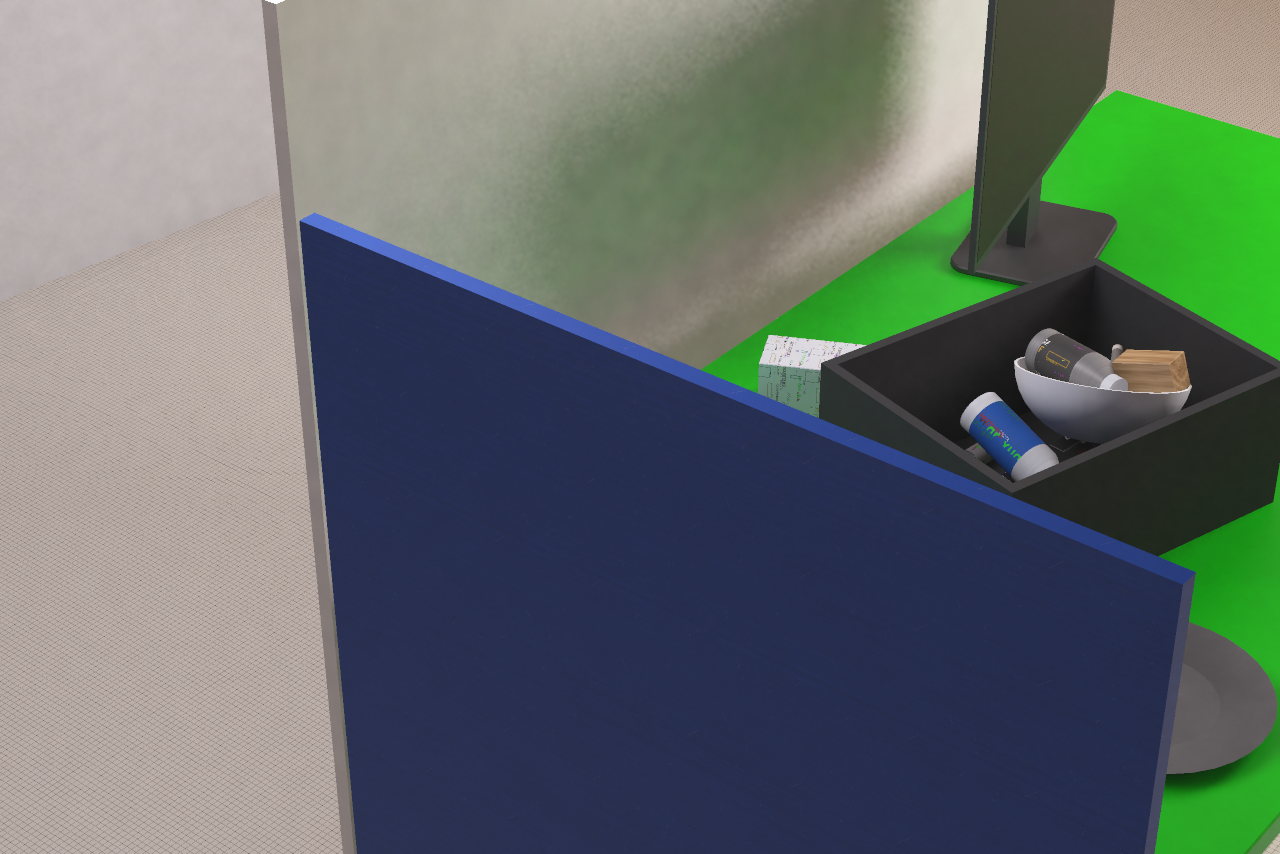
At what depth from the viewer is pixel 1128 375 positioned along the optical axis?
260.1cm

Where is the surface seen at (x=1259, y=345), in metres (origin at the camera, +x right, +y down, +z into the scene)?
(0.749, -0.099, 2.939)

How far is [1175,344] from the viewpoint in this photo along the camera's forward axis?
2.691 m

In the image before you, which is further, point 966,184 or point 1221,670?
point 966,184

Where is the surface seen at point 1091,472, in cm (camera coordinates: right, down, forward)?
(45.3, 4.6, 243.7)

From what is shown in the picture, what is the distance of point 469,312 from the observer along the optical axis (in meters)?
2.166

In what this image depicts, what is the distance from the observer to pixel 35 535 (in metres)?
4.232

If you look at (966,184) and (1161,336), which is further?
(966,184)

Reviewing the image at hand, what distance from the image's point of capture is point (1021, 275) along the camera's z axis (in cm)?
306.6

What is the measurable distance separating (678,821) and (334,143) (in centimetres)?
76.0

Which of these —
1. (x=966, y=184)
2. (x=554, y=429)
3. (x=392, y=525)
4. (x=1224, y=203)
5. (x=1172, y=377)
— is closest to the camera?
(x=554, y=429)

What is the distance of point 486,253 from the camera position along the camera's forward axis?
271.4 centimetres

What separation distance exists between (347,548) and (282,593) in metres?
1.674

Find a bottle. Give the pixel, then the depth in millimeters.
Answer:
[1006,437], 2544 millimeters

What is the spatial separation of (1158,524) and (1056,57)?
28.53 inches

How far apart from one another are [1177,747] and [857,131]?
1213mm

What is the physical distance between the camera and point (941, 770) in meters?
2.032

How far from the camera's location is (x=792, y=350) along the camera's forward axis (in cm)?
279.4

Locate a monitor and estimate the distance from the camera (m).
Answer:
[1027,134], 2.961 m
